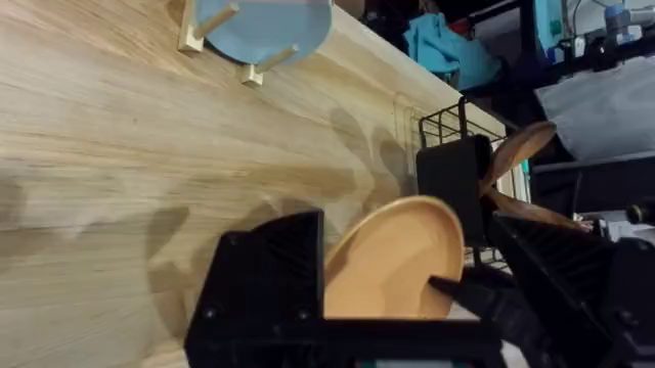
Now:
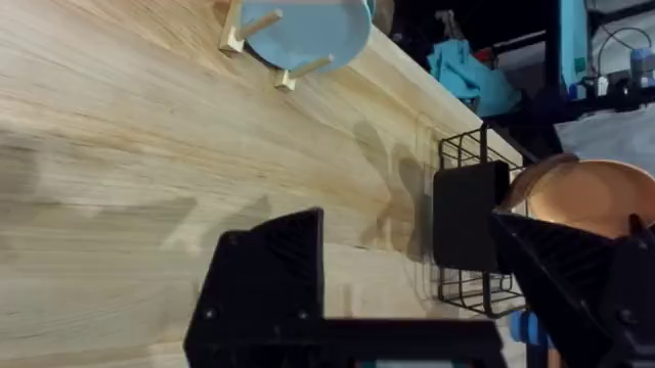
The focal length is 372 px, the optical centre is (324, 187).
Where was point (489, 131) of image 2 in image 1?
[468, 105]
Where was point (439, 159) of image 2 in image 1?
[421, 139]
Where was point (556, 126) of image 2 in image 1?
[537, 91]
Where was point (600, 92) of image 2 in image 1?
[577, 53]
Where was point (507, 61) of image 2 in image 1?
[484, 30]
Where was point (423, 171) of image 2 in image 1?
[405, 152]
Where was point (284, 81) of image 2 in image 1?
[250, 76]
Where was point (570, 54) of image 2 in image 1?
[545, 17]
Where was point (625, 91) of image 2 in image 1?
[602, 50]
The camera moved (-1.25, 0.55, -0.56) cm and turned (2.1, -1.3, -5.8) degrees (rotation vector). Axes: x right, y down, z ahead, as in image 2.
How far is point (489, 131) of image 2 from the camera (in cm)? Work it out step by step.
In image 1: (468, 105)
Lens distortion: small
With the camera's turn undone = (468, 105) rotated by (-2.1, 1.3, 5.8) degrees = (484, 134)
Parallax in x = 484 - 489 = -5 px, too small to triangulate
Estimated depth: about 80.2 cm
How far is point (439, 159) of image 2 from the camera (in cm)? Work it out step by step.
In image 1: (421, 139)
Lens distortion: small
With the camera's turn undone = (421, 139) rotated by (-2.1, 1.3, 5.8) degrees = (433, 163)
Parallax in x = 433 - 439 = -6 px, too small to triangulate
Estimated depth: about 66.0 cm
